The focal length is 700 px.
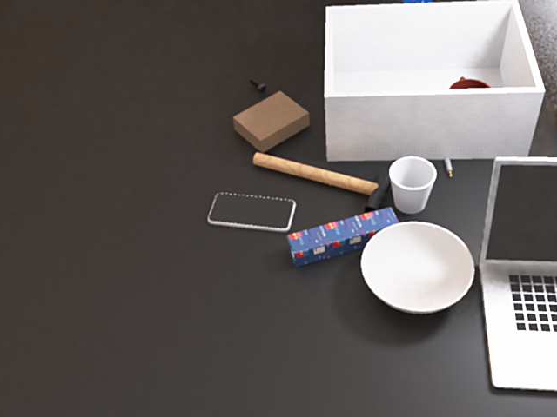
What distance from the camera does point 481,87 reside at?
1.441m

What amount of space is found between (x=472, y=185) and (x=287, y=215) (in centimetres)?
36.6

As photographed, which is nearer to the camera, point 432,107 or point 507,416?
point 507,416

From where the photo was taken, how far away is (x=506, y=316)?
114.9cm

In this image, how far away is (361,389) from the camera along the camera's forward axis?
3.598 ft

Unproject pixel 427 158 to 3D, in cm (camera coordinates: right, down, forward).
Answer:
(30.2, -10.1, 141.6)

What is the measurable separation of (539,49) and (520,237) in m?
0.645

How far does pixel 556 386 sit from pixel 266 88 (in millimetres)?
895

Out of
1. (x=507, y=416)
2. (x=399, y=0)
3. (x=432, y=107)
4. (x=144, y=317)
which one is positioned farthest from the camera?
(x=399, y=0)

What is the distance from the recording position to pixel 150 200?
140.3 cm

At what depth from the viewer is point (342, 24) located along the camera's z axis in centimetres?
152.5

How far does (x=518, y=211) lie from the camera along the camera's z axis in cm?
114.6

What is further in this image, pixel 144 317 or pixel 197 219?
pixel 197 219

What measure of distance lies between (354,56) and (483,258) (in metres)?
0.598

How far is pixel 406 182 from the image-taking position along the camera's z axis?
4.416ft

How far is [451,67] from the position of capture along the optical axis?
1.594 meters

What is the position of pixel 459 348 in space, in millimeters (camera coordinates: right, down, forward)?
(293, 227, 1130)
